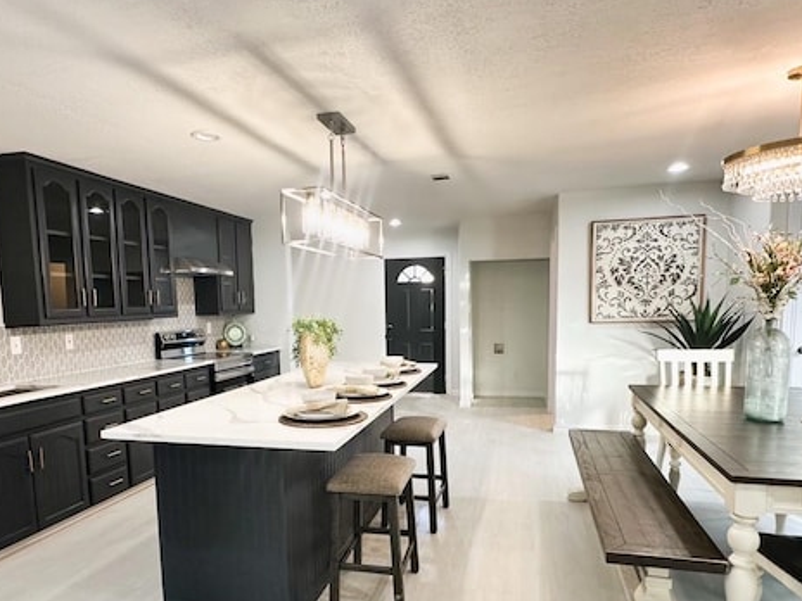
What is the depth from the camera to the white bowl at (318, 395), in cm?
263.7
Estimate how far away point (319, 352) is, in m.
3.018
